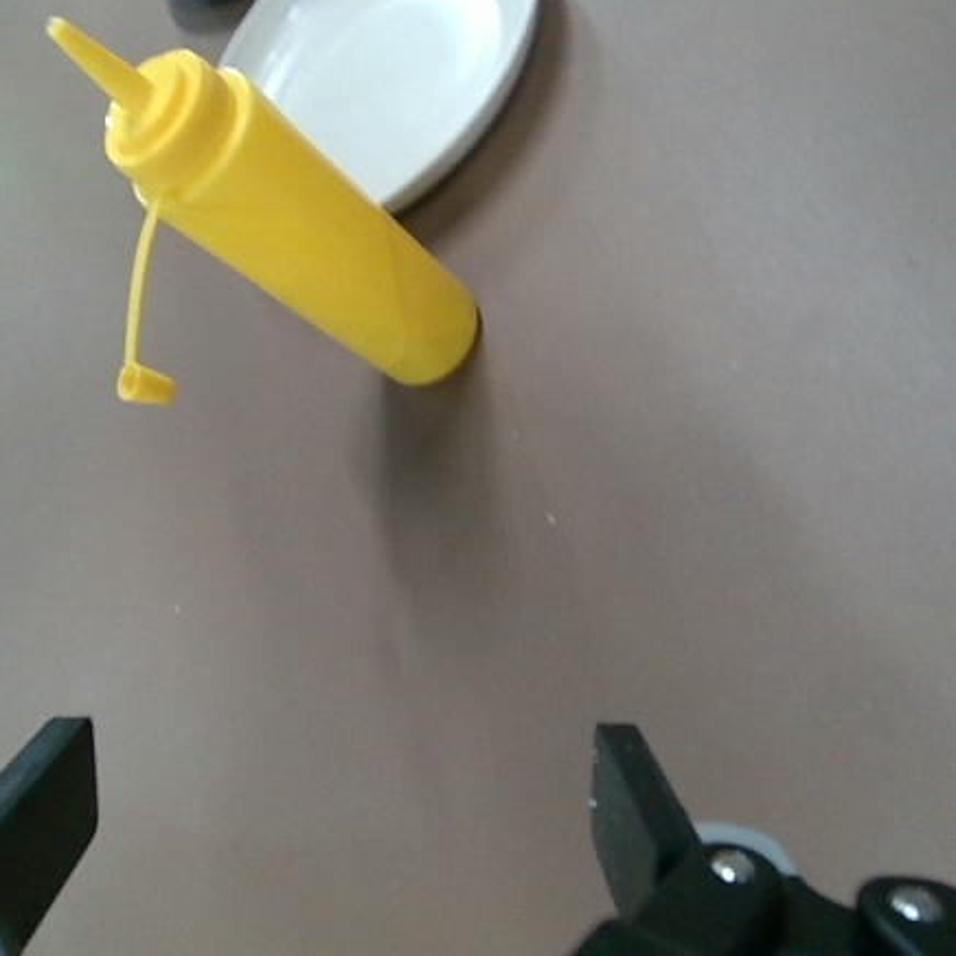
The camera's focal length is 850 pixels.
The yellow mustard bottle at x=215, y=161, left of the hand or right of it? left
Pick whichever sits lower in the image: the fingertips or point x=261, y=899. point x=261, y=899
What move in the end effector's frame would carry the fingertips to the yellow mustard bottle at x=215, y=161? 4.1cm left; 12.5cm up; 8.0cm forward
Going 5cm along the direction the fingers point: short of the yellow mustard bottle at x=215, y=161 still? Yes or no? yes
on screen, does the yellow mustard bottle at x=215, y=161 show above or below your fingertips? above
